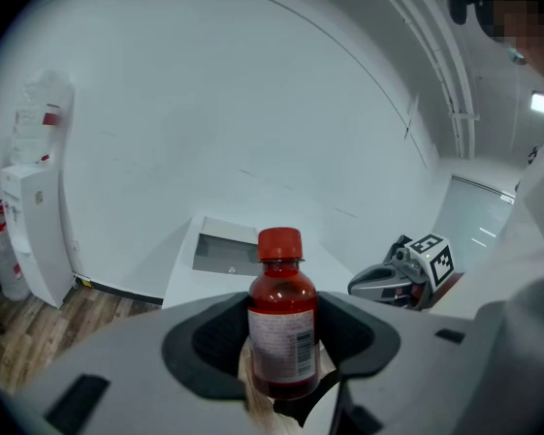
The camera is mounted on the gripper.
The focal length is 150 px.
**Question:** How far is the small bottle @ 281,314 to pixel 192,178?
**Answer:** 664 mm.

**Question:** Pixel 309,302 is how far from the camera?
**Answer:** 75 mm.

**Question:** How far away does the small bottle @ 281,314 sit from the point where this was shot?
**Answer:** 69 mm.

**Question:** pixel 189,299 further from lens than pixel 192,178
Answer yes or no.
**Answer:** No.

**Question:** Looking at this photo, what's the depth of pixel 281,153?
**Answer:** 705 mm.

**Question:** how about pixel 312,179, is it farther than 500 mm from the camera
Answer yes or no.
**Answer:** Yes.

**Question:** Taking 680 mm as the threshold, is pixel 384,206 beyond it from the camera? Answer yes or no.
**Answer:** Yes.

